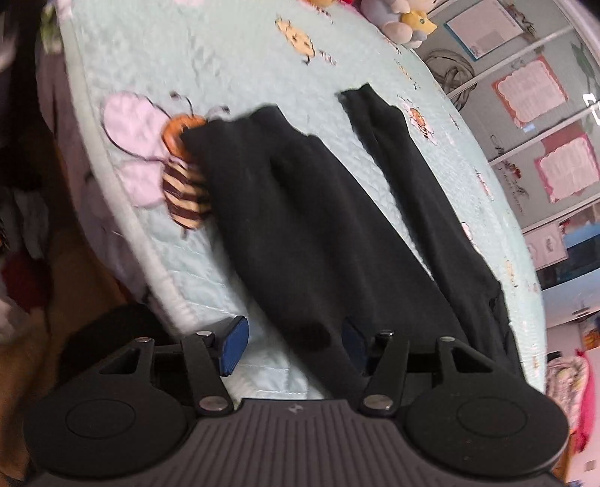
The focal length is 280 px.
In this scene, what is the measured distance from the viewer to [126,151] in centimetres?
14.4

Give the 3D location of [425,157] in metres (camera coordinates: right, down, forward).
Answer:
(0.251, -0.187, 0.478)

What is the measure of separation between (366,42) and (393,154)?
0.545 meters

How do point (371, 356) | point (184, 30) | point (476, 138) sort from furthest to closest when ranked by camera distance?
1. point (476, 138)
2. point (184, 30)
3. point (371, 356)

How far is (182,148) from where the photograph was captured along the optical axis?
17.0 centimetres

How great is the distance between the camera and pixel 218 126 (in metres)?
0.187

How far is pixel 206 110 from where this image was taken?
19.5cm

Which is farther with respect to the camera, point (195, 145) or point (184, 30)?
point (184, 30)

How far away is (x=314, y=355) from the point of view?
0.533 feet

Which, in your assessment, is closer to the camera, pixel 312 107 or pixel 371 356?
pixel 371 356

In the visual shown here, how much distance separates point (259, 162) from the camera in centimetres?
20.1

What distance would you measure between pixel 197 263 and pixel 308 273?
0.227ft

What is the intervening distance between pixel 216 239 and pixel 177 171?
0.053m

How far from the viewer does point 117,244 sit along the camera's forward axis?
134mm

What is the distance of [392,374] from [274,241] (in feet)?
0.381

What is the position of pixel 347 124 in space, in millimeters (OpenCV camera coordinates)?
(65, -165, 327)

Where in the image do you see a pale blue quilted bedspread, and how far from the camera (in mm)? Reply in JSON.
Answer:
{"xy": [180, 56], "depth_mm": 194}

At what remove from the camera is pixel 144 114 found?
158mm
